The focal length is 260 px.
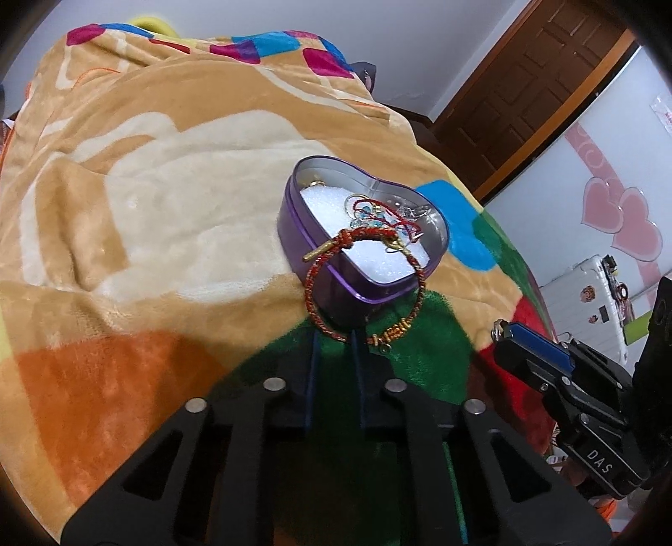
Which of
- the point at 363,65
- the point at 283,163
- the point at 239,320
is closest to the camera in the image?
the point at 239,320

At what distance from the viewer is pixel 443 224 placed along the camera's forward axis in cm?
15.3

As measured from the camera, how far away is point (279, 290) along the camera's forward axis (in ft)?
0.392

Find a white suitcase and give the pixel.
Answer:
(588, 294)

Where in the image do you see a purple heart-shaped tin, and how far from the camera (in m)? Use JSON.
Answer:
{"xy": [324, 269], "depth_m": 0.108}

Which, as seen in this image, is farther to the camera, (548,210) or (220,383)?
(548,210)

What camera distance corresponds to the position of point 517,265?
242 millimetres

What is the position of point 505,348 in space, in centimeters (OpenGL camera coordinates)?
(9.4, -4.3, -11.7)

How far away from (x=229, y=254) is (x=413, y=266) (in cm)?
8.9

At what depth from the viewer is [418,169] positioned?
0.759 ft

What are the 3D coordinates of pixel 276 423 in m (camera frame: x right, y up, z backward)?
(-0.018, -0.046, -0.066)

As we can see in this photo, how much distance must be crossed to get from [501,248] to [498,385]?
0.159 meters

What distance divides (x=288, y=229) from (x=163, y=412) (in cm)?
10.2

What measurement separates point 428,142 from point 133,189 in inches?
78.75

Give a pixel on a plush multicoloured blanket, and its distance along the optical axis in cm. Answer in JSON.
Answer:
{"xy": [126, 210], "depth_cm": 10.9}

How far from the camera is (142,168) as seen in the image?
12.5cm

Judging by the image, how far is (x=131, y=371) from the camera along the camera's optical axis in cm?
7.7

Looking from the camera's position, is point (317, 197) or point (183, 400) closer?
point (183, 400)

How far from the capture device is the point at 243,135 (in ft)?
0.556

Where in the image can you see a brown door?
(546, 84)

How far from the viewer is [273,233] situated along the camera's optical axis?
0.142 metres
